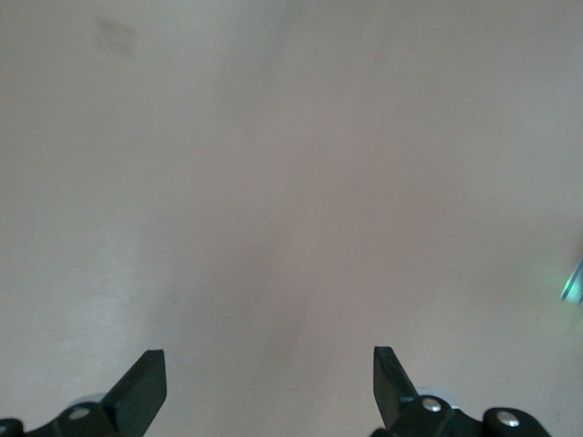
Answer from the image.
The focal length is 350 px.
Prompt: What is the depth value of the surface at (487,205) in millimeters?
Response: About 437 mm.

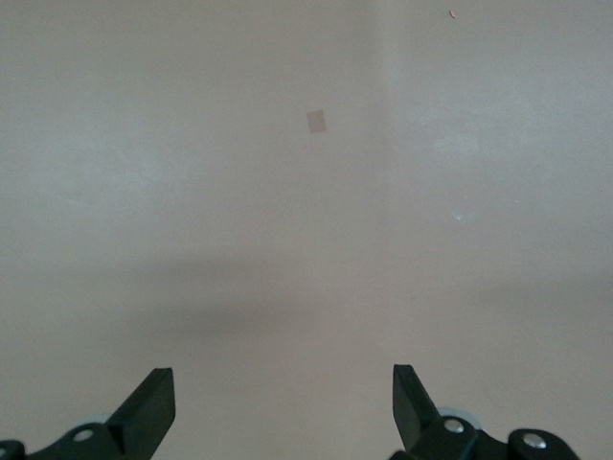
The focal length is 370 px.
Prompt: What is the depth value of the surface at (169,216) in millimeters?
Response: About 560 mm.

